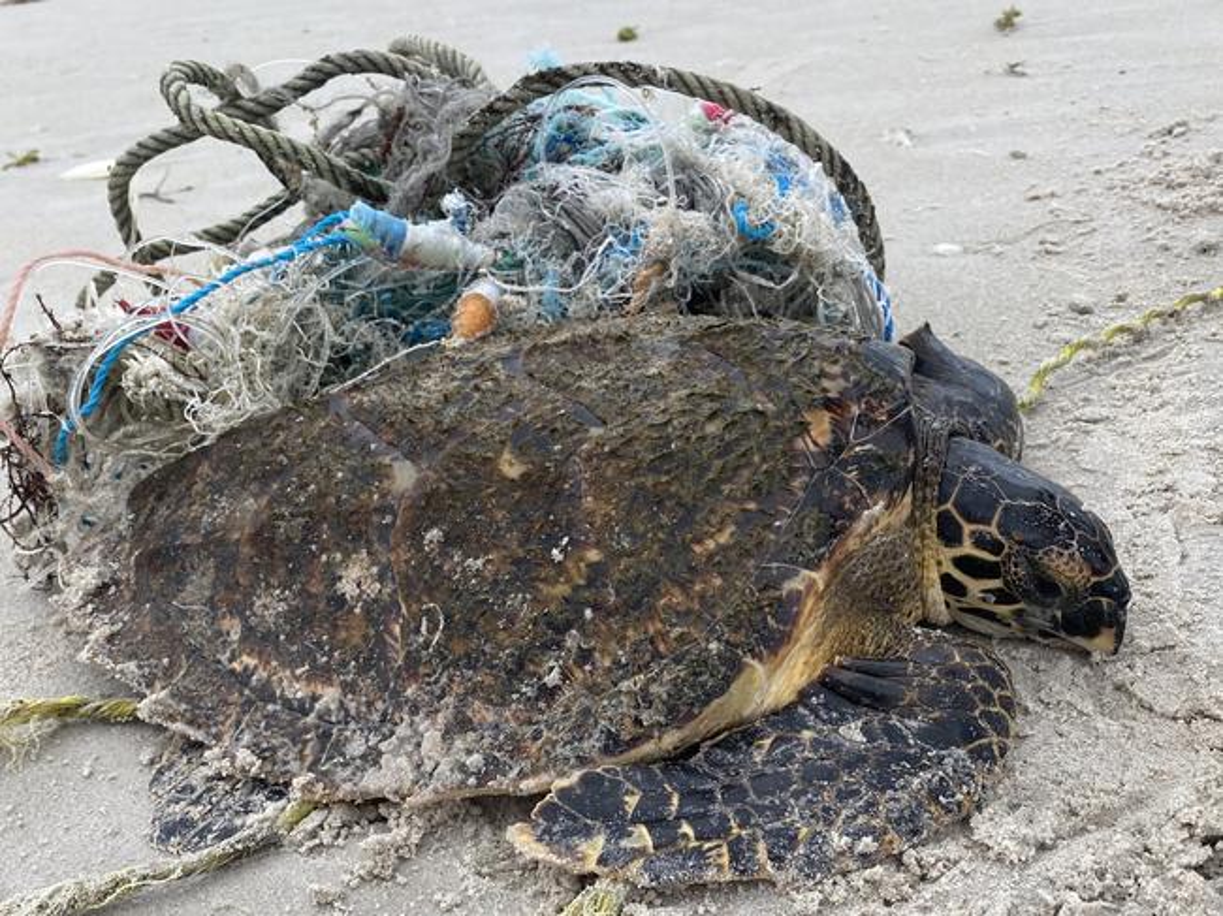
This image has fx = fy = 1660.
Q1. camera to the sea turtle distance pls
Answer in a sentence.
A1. The depth of the sea turtle is 33.1 inches.

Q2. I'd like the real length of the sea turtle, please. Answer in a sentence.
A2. The longest measurement of the sea turtle is around 21.3 inches.

